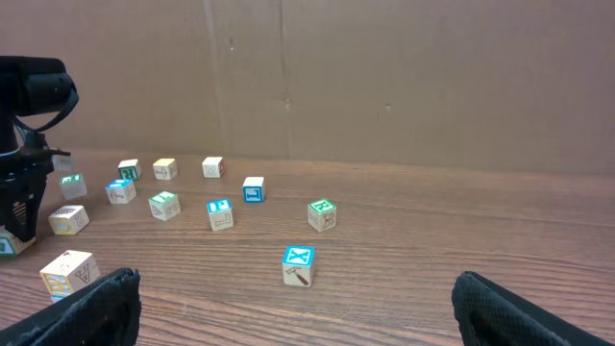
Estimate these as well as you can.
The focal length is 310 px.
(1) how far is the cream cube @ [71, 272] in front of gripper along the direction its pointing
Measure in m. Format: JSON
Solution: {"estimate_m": 0.152}
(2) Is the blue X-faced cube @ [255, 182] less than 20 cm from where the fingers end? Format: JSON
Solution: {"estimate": false}
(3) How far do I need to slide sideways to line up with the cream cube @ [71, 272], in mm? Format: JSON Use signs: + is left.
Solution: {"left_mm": 220}
